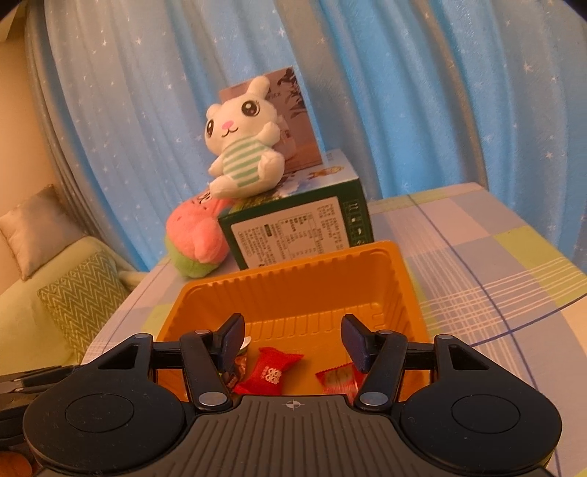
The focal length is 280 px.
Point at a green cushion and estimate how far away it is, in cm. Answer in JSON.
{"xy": [80, 300], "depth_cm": 89.3}
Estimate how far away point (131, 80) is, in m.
0.696
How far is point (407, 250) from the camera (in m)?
0.385
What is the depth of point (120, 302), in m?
1.051
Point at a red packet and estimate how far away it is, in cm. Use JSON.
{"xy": [341, 379], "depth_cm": 23.0}
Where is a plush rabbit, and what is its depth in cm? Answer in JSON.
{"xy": [241, 128], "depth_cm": 35.5}
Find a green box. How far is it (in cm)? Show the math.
Pixel: (316, 212)
Edge pixels: (230, 248), (362, 191)
Size in the image = sqrt((362 - 230)^2 + (248 - 191)^2) = 144 px
Physical size ≈ 20.2 cm
Distance = focal length * physical size / size in the image = 280 * 20.2 / 144 = 39.3 cm
